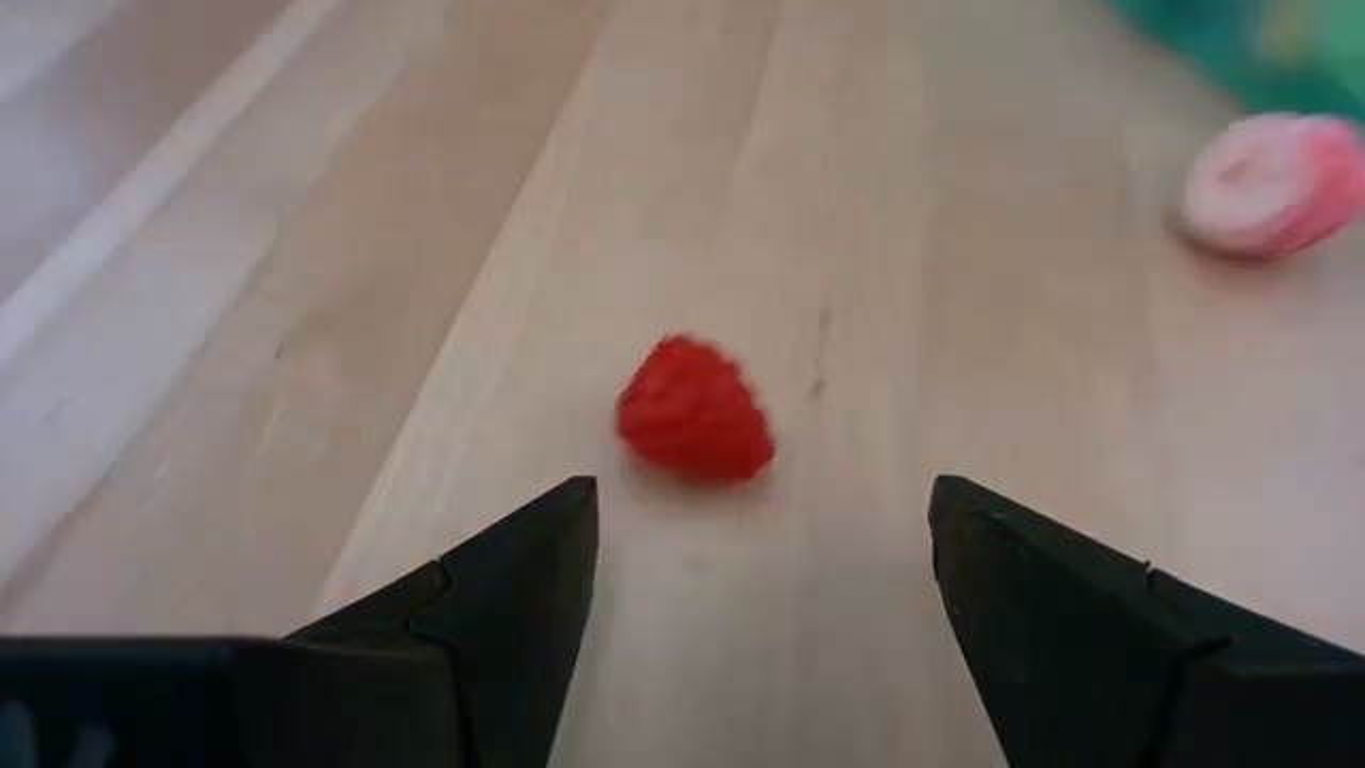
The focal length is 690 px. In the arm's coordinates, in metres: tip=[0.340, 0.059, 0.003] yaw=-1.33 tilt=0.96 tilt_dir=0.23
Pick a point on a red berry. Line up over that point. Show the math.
Red berry: at (694, 406)
Going straight down, the gripper lands at: (746, 542)
Offset right in the picture ≈ -0.009 m
Offset up in the picture ≈ 0.017 m
Picture right, in the arm's axes = (cos(yaw), sin(yaw)) = (cos(-1.33), sin(-1.33)) = (0.238, -0.971)
Picture up, in the arm's axes = (-sin(yaw), cos(yaw)) = (0.971, 0.238)
Move = offset right · picture right + offset up · picture up = -0.009 · (0.238, -0.971) + 0.017 · (0.971, 0.238) = (0.014, 0.013) m
New position = tip + move = (0.340, 0.059) + (0.014, 0.013) = (0.354, 0.072) m
Length of the move = √(0.014² + 0.013²) = 0.019 m
Lined up to begin with (within 0.02 m)? 0.019 < 0.02, so yes
